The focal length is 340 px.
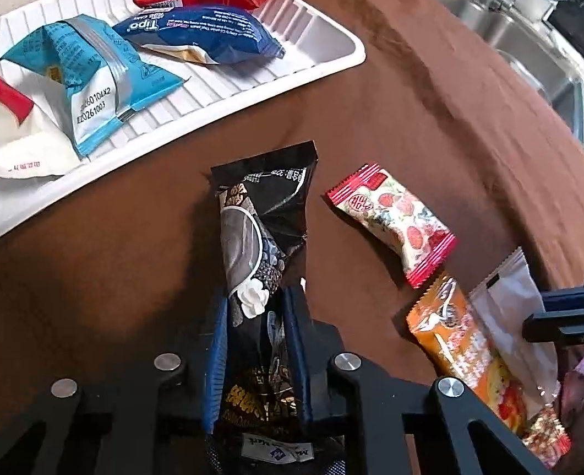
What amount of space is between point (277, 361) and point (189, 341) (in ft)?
0.085

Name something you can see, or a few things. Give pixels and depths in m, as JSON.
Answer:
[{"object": "white tray", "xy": [311, 38], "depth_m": 0.230}, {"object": "strawberry-print candy packet", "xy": [393, 223], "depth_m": 0.174}, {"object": "dark blue packet", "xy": [201, 33], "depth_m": 0.189}, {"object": "orange stick packet", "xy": [464, 343], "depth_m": 0.167}, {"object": "brown cloth", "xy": [458, 105], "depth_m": 0.271}, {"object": "black snack packet", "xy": [260, 243], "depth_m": 0.107}]

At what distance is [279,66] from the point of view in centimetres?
22.5

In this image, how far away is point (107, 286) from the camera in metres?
0.133

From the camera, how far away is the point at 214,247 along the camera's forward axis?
0.156 m

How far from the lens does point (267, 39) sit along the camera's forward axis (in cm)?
19.7

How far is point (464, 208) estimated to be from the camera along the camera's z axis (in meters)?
0.212

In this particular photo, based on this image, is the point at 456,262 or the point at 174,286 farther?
the point at 456,262

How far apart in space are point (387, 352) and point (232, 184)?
0.350ft

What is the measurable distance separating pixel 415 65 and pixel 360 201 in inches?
6.78

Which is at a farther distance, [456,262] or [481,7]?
[481,7]

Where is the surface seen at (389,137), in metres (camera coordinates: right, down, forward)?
(0.067, -0.067, 0.222)

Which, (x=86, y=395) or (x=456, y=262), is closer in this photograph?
(x=86, y=395)

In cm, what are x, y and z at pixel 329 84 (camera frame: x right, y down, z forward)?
(2.8, -10.6, 22.5)

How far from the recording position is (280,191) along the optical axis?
0.396 ft

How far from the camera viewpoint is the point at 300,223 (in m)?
0.117

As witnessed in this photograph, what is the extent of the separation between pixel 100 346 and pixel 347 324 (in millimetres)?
110

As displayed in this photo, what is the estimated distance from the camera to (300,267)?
0.366 ft
